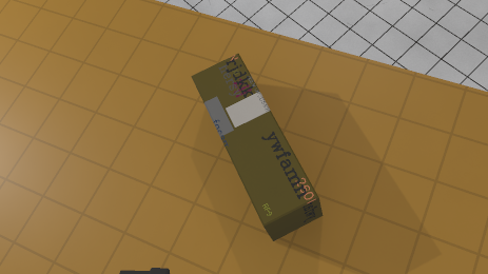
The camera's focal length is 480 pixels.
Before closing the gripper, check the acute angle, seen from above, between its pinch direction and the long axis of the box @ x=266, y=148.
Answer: around 62 deg
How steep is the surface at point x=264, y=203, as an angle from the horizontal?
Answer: around 0 deg
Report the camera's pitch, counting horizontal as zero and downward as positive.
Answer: around 62 deg
